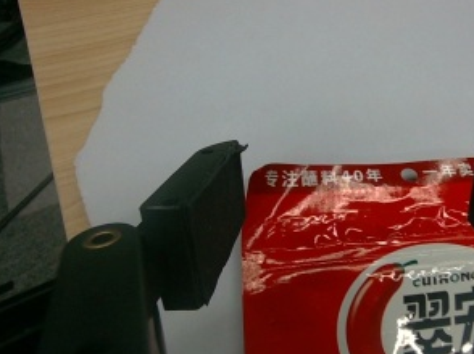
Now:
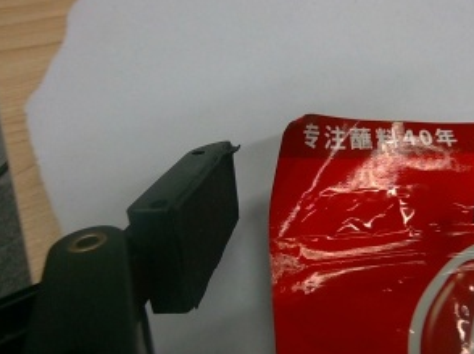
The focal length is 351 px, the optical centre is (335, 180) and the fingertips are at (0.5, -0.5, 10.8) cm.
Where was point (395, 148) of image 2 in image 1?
[335, 184]
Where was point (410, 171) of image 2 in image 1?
[346, 201]
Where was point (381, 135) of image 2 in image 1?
[324, 175]
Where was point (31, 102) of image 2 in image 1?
[78, 156]
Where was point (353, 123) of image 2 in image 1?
[304, 167]
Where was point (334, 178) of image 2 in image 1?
[289, 208]
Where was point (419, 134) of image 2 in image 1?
[354, 173]
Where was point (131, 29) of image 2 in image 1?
[149, 100]
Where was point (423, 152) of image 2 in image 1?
[356, 186]
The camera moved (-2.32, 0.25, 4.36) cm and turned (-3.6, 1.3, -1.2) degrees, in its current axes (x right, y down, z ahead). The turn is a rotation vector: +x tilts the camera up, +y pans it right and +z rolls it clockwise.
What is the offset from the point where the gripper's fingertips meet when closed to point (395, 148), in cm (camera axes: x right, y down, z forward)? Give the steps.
In image 1: (335, 184)
Lens distortion: small
Corrected for the turn = (335, 184) rotated by (3.6, -1.3, 1.2) degrees = (327, 162)
Parallax in x = 327 − 395 = -68 px
Pixels from centre = 327 − 335 = -8 px
Depth = (focal length × move right − pixels from centre × move ahead) ÷ parallax = (351 × (-2.32) − (-8) × 4.36) ÷ (-68) = (-814.32 − (-34.88)) ÷ (-68) = -779.44 ÷ (-68) = 11.5 cm
Right of the camera = (x − centre x) × depth ÷ focal length = (395 − 335) × 11.5 ÷ 351 = 2.0 cm
Down from the camera = (y − centre y) × depth ÷ focal length = (148 − 180) × 11.5 ÷ 351 = -1.0 cm
Offset = (right, down, depth) − fingertips = (2.0, -1.0, 11.5) − (0.5, -0.5, 10.8) = (1.5, -0.5, 0.7) cm
Would closing now pinch that exact spot? maybe
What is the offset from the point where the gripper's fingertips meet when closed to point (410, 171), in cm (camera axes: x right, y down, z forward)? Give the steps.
In image 1: (346, 201)
Lens distortion: small
Corrected for the turn = (346, 201) rotated by (3.6, -1.3, 1.2) degrees = (338, 179)
Parallax in x = 338 − 410 = -72 px
Pixels from centre = 338 − 335 = 3 px
Depth = (focal length × move right − pixels from centre × move ahead) ÷ parallax = (351 × (-2.32) − 3 × 4.36) ÷ (-72) = (-814.32 − 13.08) ÷ (-72) = -827.4 ÷ (-72) = 11.5 cm
Right of the camera = (x − centre x) × depth ÷ focal length = (410 − 335) × 11.5 ÷ 351 = 2.5 cm
Down from the camera = (y − centre y) × depth ÷ focal length = (171 − 180) × 11.5 ÷ 351 = -0.3 cm
Offset = (right, down, depth) − fingertips = (2.5, -0.3, 11.5) − (0.5, -0.5, 10.8) = (2.0, 0.2, 0.7) cm
Would closing now pinch that exact spot? maybe
